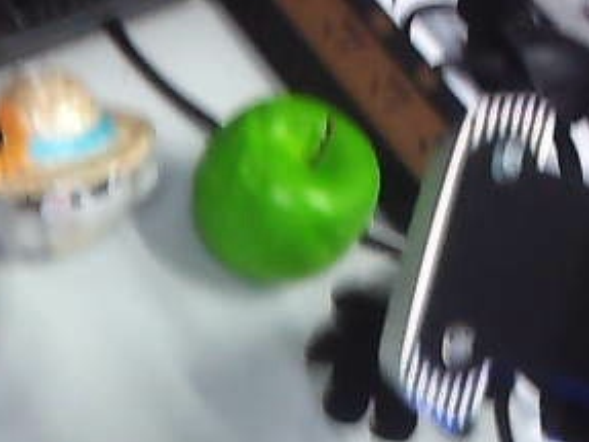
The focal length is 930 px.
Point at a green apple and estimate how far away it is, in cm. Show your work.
Position in the image: (286, 183)
Endpoints: (217, 256), (350, 122)
Size in pixels = sqrt((350 - 217)^2 + (256 - 122)^2) = 189 px
Physical size ≈ 8.2 cm
Distance from the camera = focal length * physical size / size in pixels = 930 * 8.2 / 189 = 40.3 cm
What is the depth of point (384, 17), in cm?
52.4
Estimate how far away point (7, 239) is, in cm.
35.8
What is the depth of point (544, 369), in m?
0.215
